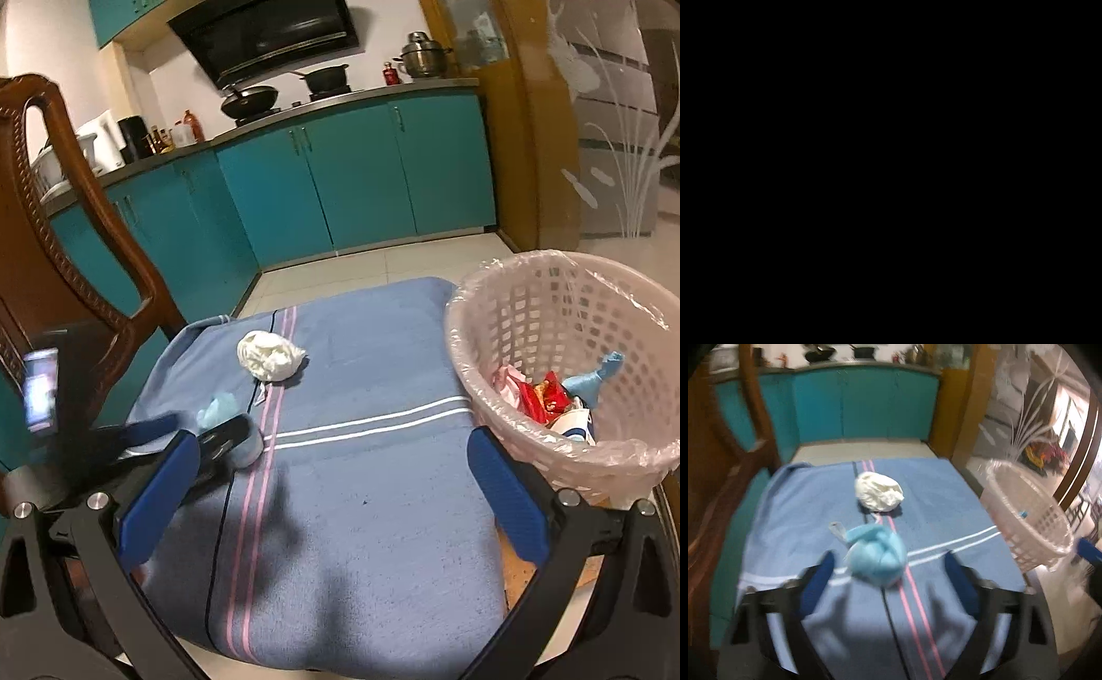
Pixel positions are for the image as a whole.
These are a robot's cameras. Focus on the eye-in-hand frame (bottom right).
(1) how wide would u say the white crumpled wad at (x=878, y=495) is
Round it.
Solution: 7cm
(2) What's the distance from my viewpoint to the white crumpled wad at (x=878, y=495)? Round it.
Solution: 21cm
